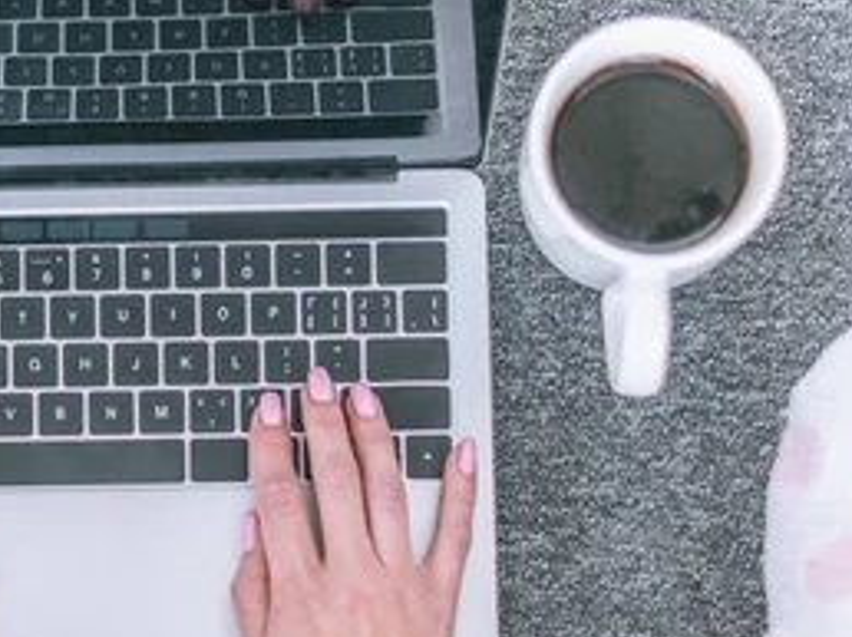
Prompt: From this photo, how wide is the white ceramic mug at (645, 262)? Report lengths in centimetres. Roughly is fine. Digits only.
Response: 9

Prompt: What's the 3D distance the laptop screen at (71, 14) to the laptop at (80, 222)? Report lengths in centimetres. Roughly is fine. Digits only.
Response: 8

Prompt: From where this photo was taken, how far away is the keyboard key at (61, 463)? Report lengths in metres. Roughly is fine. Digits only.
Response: 0.91

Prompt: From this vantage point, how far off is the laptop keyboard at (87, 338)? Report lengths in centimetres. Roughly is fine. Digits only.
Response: 92

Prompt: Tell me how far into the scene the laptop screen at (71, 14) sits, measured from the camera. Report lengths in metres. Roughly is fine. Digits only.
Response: 0.87

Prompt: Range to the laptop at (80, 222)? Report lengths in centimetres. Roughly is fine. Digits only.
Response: 92

